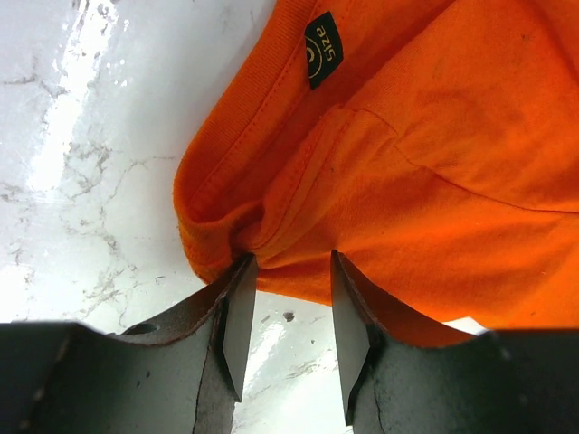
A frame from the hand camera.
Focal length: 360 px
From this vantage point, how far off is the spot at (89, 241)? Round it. Roughly 13 centimetres.
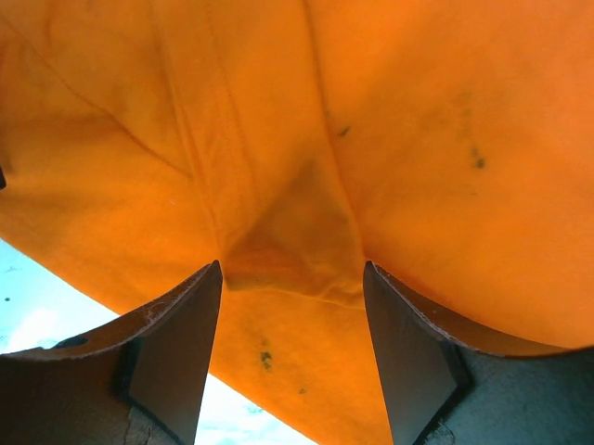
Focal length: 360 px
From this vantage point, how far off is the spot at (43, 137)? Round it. Roughly 15 centimetres.
